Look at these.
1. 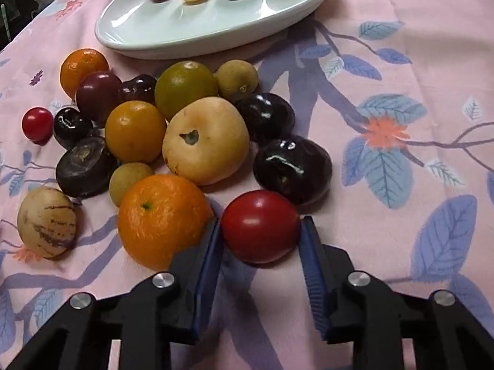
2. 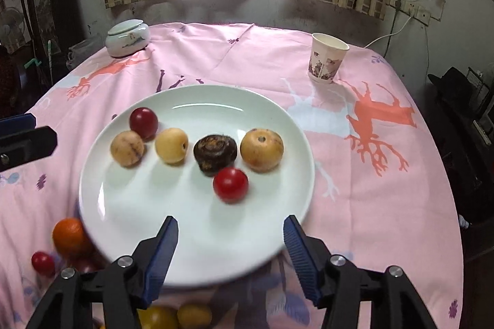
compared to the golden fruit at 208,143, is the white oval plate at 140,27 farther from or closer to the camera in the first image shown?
farther
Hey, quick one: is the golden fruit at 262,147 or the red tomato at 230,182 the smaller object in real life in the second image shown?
the red tomato
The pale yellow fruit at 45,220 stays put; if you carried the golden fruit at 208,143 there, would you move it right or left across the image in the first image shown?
left
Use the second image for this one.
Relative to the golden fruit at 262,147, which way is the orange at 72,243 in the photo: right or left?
left
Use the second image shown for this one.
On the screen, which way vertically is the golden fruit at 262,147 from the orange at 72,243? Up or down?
up
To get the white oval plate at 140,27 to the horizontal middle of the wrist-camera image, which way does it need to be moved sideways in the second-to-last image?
right
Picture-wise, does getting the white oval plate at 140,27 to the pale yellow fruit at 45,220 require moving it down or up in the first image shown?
down
